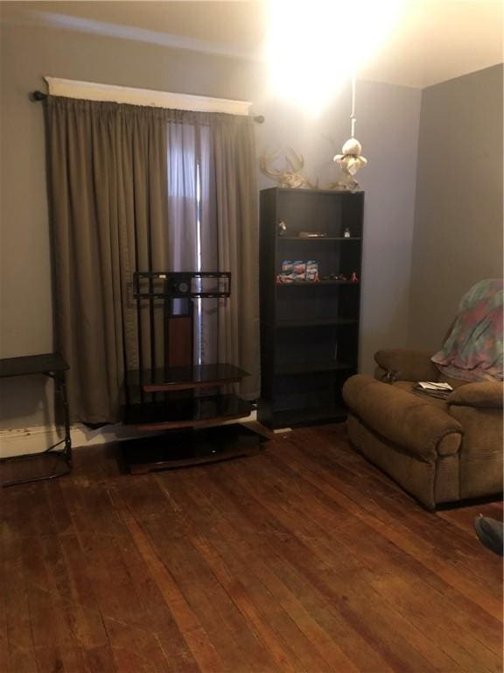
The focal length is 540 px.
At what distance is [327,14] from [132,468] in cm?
274

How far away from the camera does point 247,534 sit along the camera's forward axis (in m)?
2.53

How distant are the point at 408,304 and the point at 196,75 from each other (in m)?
2.47

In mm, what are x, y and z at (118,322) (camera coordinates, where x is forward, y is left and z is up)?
(3428, 850, 86)

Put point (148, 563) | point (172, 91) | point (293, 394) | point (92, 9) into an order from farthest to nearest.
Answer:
point (293, 394)
point (172, 91)
point (92, 9)
point (148, 563)

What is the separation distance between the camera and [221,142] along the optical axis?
3.59m

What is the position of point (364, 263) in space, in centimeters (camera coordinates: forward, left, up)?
(436, -91, 59)

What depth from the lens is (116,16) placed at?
9.86 ft

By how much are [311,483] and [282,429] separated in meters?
0.84

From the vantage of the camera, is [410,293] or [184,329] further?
[410,293]

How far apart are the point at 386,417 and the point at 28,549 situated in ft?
6.20

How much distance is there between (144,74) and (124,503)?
2.60 m

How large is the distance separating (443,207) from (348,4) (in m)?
1.90

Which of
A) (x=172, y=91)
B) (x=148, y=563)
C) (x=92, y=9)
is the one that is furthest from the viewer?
(x=172, y=91)

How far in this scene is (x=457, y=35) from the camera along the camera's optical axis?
10.5 feet

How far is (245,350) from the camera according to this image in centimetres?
383

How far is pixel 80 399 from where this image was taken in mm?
3445

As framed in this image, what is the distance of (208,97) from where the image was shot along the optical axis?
358 centimetres

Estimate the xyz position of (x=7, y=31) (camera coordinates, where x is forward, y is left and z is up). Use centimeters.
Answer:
(307, 140, 174)

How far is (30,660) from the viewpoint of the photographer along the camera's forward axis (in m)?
1.77

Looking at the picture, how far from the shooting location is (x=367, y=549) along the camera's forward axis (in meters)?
2.42

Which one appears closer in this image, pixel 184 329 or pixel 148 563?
pixel 148 563

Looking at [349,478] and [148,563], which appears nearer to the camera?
[148,563]
